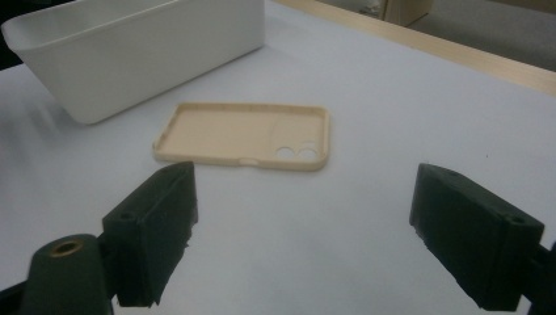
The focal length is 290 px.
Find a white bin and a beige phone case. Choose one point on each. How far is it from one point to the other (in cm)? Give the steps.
White bin: at (109, 50), depth ≈ 28.3 cm
Beige phone case: at (269, 135), depth ≈ 28.6 cm
Gap in the image plane ≈ 18.1 cm
Depth gap = 28.6 − 28.3 = 0.3 cm
Distance = √(gap in the image plane² + depth gap²) = √(18.1² + 0.3²) = 18.1 cm
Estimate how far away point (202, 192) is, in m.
0.246
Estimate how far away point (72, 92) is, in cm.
28.5
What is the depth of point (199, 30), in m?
0.332
